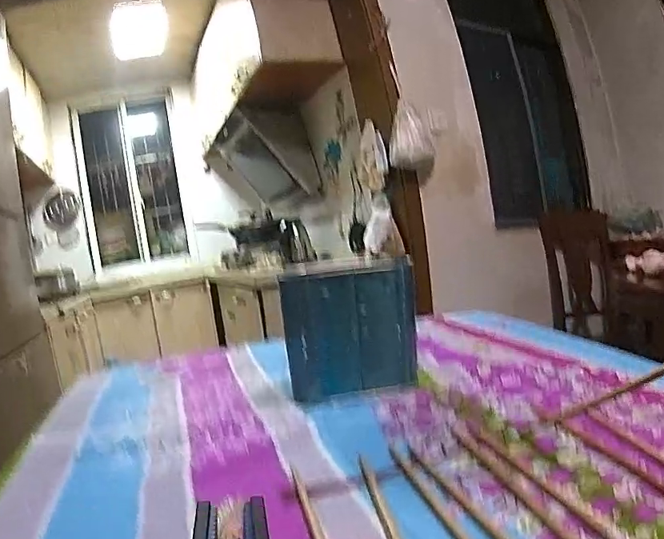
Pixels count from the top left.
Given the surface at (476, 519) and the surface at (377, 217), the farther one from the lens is the surface at (377, 217).
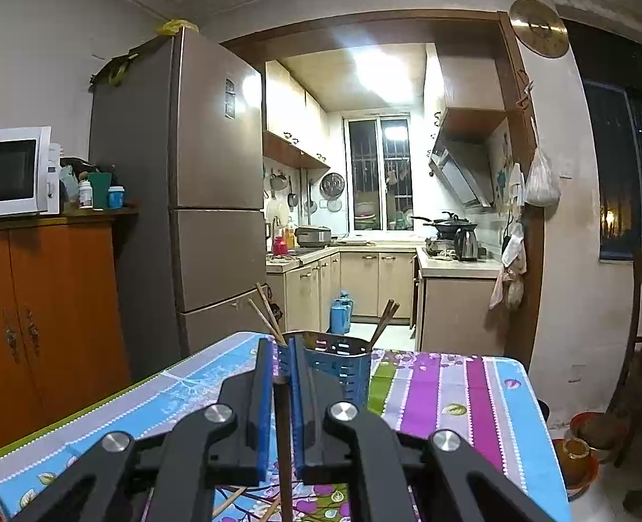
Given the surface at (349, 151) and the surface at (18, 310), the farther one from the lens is the surface at (349, 151).
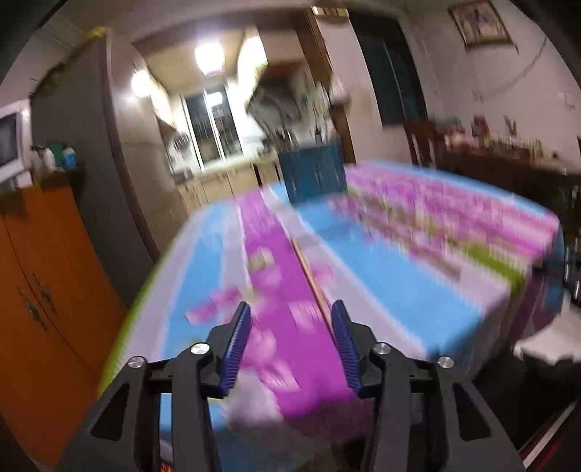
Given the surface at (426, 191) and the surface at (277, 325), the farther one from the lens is the surface at (426, 191).
